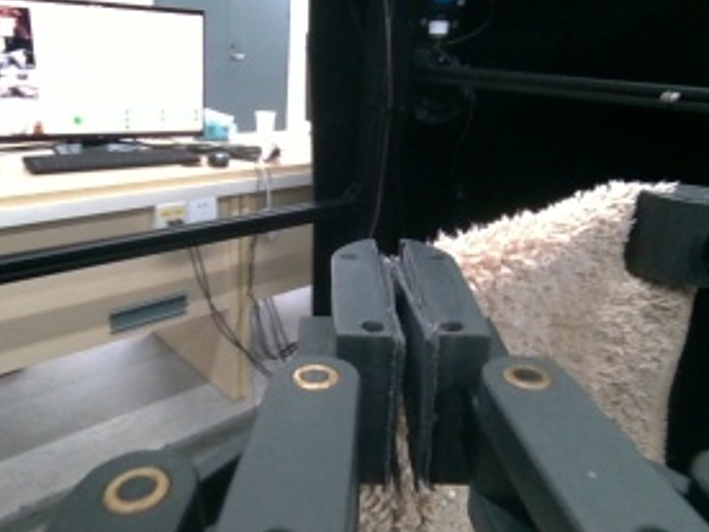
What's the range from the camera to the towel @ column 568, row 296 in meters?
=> 0.17 m
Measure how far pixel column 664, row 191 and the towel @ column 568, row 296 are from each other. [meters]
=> 0.04 m
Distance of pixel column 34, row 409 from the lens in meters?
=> 1.61 m
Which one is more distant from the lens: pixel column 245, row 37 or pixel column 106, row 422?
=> Pixel column 245, row 37
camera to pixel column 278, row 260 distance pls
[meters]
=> 1.68 m
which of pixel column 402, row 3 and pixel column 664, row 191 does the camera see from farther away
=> Pixel column 402, row 3
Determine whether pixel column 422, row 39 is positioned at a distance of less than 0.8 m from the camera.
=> Nope
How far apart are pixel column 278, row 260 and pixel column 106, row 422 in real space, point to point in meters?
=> 0.69 m
